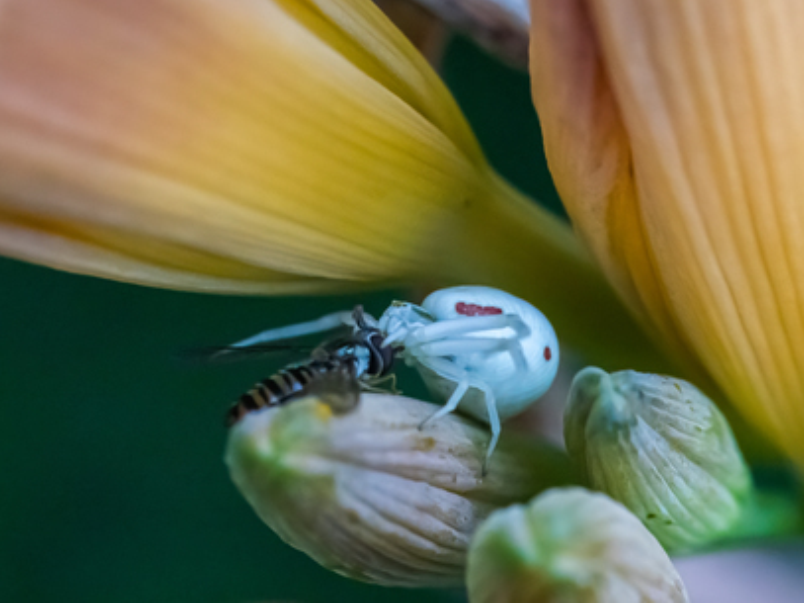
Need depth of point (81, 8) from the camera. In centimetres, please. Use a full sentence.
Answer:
Measured from the camera, point (81, 8) is 6.2 centimetres away.
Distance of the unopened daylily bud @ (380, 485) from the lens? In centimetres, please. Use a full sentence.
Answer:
The unopened daylily bud @ (380, 485) is at a depth of 6.0 centimetres.
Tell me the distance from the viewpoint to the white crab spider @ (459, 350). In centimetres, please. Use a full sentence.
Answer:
The white crab spider @ (459, 350) lies at roughly 7.0 centimetres from the camera.
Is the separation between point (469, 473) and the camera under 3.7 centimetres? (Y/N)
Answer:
N
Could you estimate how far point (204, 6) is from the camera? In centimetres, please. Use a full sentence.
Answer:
The photo places point (204, 6) at a depth of 6.4 centimetres.
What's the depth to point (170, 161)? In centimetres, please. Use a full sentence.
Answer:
In this image, the depth of point (170, 161) is roughly 6.4 centimetres.
